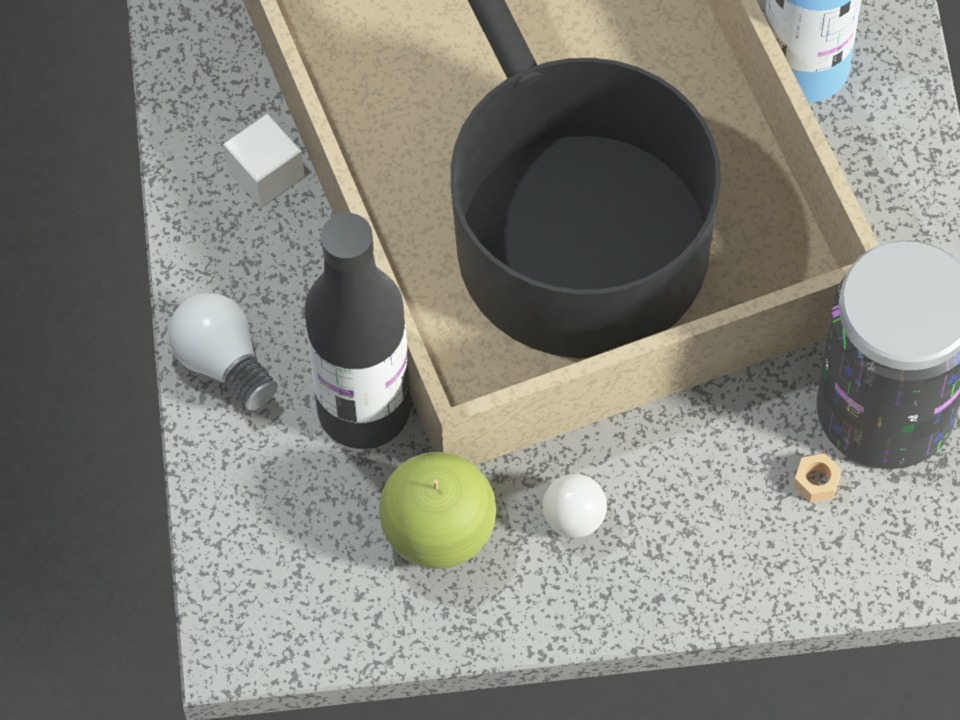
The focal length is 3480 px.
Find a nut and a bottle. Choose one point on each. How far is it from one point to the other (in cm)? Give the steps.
Nut: pixel (821, 466), depth ≈ 219.1 cm
Bottle: pixel (357, 340), depth ≈ 207.8 cm
Gap across the image ≈ 29.9 cm
Depth gap = 219.1 - 207.8 = 11.3 cm
Distance = √(gap across the image² + depth gap²) = √(29.9² + 11.3²) = 32.0 cm
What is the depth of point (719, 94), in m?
2.317
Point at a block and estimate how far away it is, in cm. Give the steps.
Pixel: (264, 160)
Edge pixels: (243, 130), (285, 189)
Span in the image = √((285 - 243)² + (189 - 130)²) = 72 px
Physical span ≈ 4.8 cm
Depth = focal length · physical span / span in the image = 3480 · 4.8 / 72 = 232.0 cm
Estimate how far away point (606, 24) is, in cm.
234.2
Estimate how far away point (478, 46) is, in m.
2.336
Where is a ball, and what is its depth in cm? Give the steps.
Pixel: (574, 505)
Edge pixels: (552, 483), (596, 528)
Span in the image = √((596 - 552)² + (528 - 483)²) = 63 px
Physical span ≈ 3.9 cm
Depth = focal length · physical span / span in the image = 3480 · 3.9 / 63 = 215.4 cm
